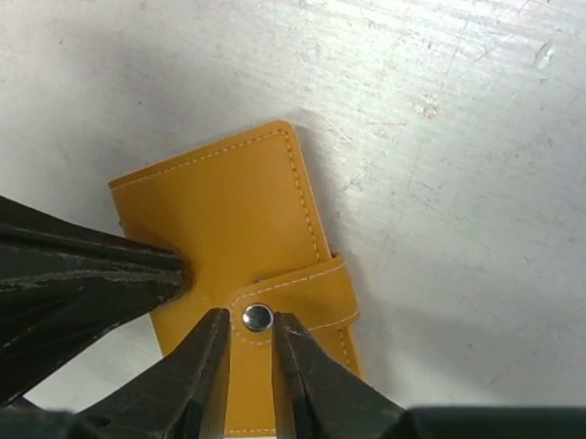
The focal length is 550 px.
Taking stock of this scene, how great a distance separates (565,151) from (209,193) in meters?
0.107

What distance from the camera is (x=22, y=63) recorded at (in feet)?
0.710

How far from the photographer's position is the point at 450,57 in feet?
0.529

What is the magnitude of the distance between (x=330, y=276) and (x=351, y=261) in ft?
0.052

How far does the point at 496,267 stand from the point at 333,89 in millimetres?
74

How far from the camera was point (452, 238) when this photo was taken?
171mm

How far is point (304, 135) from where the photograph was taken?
0.594 feet

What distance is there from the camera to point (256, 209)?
7.02 inches

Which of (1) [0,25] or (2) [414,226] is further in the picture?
(1) [0,25]

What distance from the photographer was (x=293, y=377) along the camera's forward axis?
95 mm

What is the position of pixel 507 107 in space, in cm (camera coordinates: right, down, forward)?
(6.0, -3.1, 15.9)

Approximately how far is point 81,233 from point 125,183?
0.035 meters

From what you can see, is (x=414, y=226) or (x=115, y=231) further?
(x=115, y=231)

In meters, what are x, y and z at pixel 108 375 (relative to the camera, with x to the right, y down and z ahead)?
(-0.083, 0.070, 0.236)

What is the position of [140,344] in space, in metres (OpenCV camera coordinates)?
(-0.064, 0.053, 0.224)

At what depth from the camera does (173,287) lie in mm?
184

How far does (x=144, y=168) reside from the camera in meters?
0.189

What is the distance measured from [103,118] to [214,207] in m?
0.063

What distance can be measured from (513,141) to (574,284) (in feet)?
0.148

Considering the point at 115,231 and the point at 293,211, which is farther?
the point at 115,231

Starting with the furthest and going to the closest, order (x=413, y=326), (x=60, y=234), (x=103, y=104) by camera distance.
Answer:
(x=103, y=104) → (x=413, y=326) → (x=60, y=234)

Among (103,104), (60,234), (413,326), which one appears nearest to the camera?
(60,234)

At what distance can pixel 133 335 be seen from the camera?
22.5 cm
